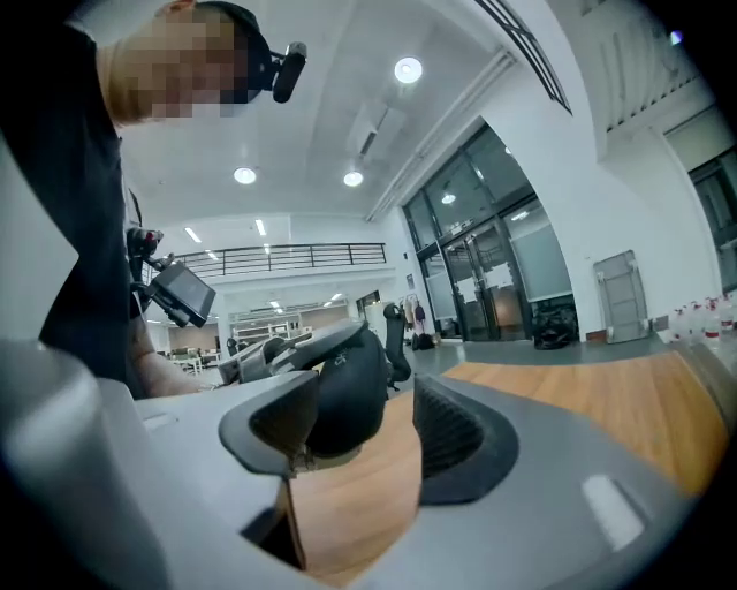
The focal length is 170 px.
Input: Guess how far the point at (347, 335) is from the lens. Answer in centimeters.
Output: 15.1 centimeters
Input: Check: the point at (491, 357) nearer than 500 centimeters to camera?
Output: yep
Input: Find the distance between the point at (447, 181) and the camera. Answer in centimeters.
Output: 345.3 centimeters
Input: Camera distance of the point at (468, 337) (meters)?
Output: 3.418 meters
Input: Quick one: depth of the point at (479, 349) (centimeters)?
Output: 276.8 centimeters
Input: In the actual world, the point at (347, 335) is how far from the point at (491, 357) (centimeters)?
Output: 306.4 centimeters
